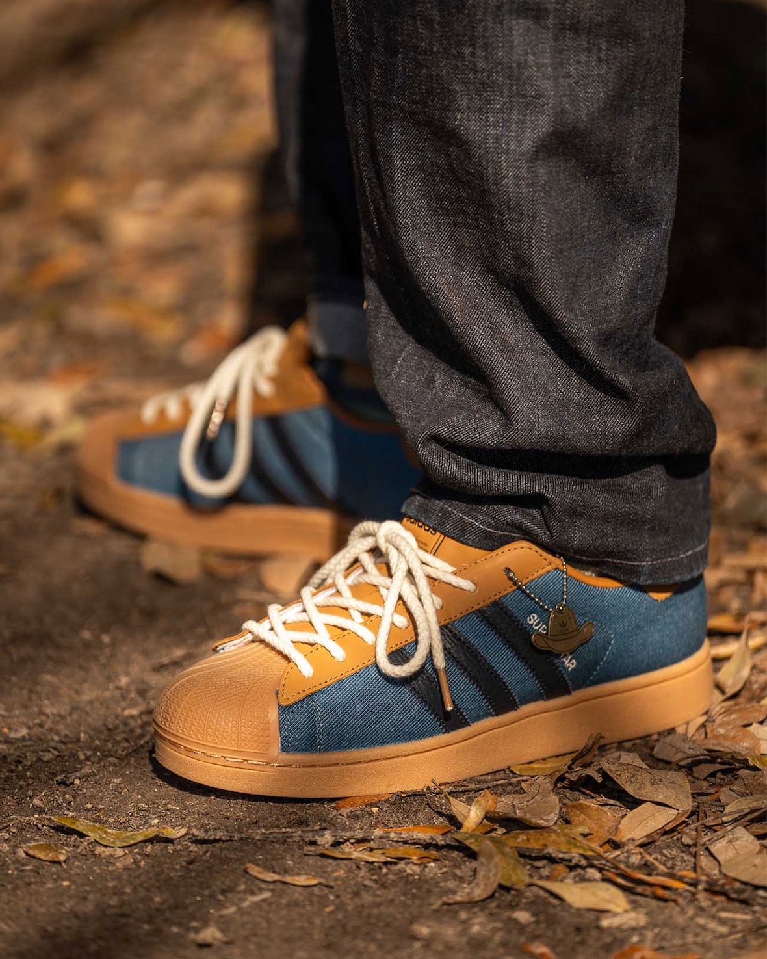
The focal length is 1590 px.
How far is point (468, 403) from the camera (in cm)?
77.3
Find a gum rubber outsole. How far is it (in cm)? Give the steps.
Pixel: (465, 744)
Opposite edges: (166, 767), (710, 698)
Size in the image = √((710 − 166)² + (767 − 698)²) = 548 px
True size ≈ 28.2 cm
Depth = focal length × true size ÷ size in the image = 1590 × 28.2 ÷ 548 = 81.8 cm
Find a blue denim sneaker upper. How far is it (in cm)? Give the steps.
Pixel: (500, 666)
Opposite edges: (282, 735), (704, 603)
Size in the image = √((704 − 282)² + (735 − 603)²) = 442 px
True size ≈ 22.6 cm
Depth = focal length × true size ÷ size in the image = 1590 × 22.6 ÷ 442 = 81.3 cm
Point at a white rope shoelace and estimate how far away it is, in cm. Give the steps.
Pixel: (341, 597)
Opposite edges: (219, 646), (468, 579)
Size in the image = √((468 − 219)² + (646 − 579)²) = 258 px
True size ≈ 13.1 cm
Depth = focal length × true size ÷ size in the image = 1590 × 13.1 ÷ 258 = 80.7 cm
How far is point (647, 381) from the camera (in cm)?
76.1
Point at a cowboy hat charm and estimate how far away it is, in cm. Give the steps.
Pixel: (563, 632)
Opposite edges: (533, 642), (591, 623)
Size in the image = √((591 − 533)² + (642 − 623)²) = 61 px
True size ≈ 3.2 cm
Depth = focal length × true size ÷ size in the image = 1590 × 3.2 ÷ 61 = 83.4 cm
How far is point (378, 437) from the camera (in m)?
1.009
